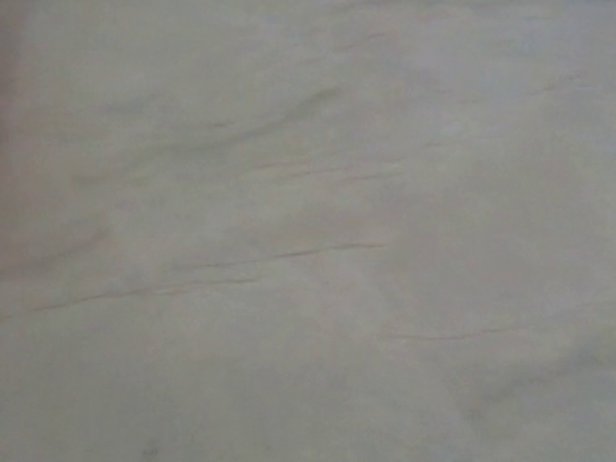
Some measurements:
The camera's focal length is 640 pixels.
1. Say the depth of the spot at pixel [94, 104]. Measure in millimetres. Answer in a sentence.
It's about 229 mm away.
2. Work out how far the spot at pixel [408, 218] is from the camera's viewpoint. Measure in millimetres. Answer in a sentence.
The depth is 202 mm.
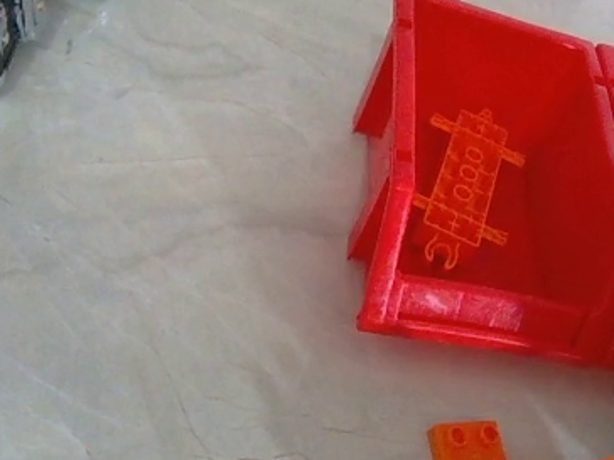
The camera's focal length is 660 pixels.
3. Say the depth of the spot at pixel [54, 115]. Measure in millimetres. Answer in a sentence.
It's about 350 mm away.
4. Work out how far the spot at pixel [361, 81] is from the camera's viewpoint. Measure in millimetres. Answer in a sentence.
The depth is 423 mm.
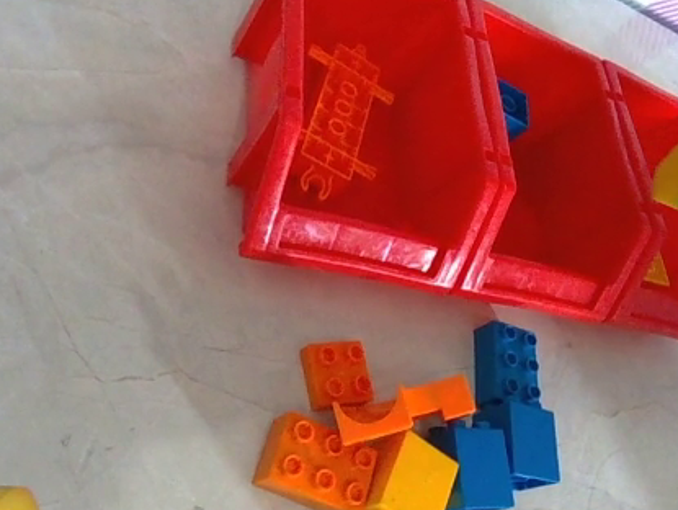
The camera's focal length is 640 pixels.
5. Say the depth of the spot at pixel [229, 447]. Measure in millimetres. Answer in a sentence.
It's about 283 mm away.
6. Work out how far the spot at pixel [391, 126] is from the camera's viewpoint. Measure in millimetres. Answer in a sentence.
The depth is 415 mm.
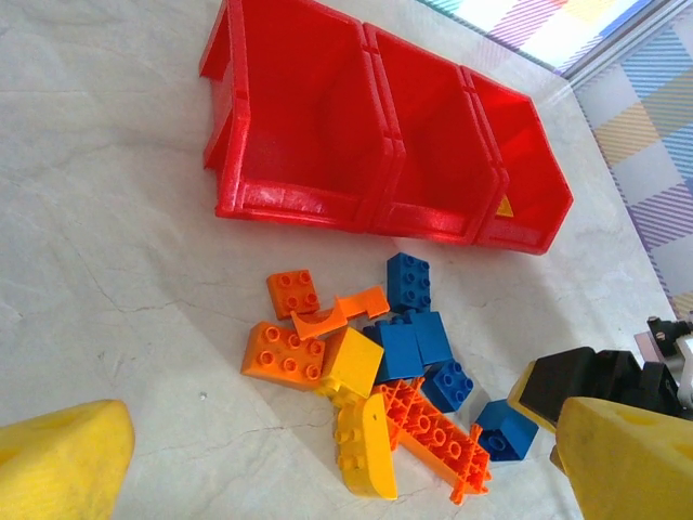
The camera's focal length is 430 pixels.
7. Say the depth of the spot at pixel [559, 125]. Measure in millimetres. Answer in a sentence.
It's about 719 mm away.
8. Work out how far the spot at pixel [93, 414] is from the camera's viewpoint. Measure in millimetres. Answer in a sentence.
The depth is 81 mm.
